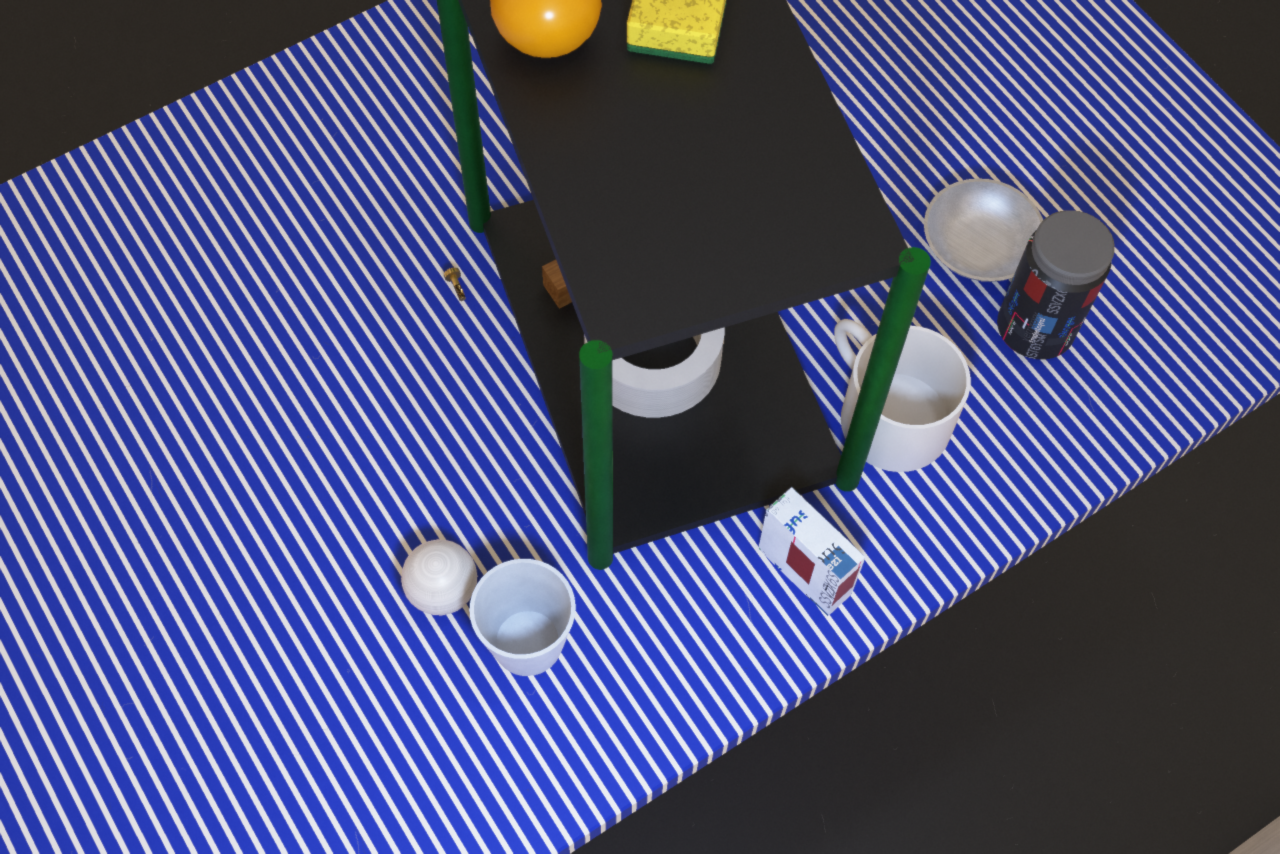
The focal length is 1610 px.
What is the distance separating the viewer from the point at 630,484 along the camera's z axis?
126.8cm

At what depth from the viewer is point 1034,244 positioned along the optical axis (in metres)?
1.237

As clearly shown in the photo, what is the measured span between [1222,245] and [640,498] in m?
0.560

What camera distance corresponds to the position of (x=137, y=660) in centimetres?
121.3

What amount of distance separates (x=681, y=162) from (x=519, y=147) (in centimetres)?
10.4

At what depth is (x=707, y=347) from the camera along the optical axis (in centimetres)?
126.9

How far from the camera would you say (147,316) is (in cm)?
134.6

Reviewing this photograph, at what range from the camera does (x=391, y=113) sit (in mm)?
1442

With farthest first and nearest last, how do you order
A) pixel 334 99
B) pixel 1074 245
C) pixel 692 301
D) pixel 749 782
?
pixel 749 782 > pixel 334 99 > pixel 1074 245 > pixel 692 301

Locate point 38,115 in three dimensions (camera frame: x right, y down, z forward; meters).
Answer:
(-0.913, -0.473, 2.448)

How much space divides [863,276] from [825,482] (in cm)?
31.6

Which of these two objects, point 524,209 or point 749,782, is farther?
point 749,782

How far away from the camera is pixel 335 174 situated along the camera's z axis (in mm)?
1412

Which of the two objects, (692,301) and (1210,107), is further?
(1210,107)

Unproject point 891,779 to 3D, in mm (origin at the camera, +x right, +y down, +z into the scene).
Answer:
(314, 440, 2013)

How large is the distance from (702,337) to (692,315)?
0.299m

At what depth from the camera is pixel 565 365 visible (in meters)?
1.315

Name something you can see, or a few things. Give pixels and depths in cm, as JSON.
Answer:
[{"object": "mug", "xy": [910, 398], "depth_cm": 131.6}, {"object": "bolt", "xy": [453, 278], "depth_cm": 135.4}]
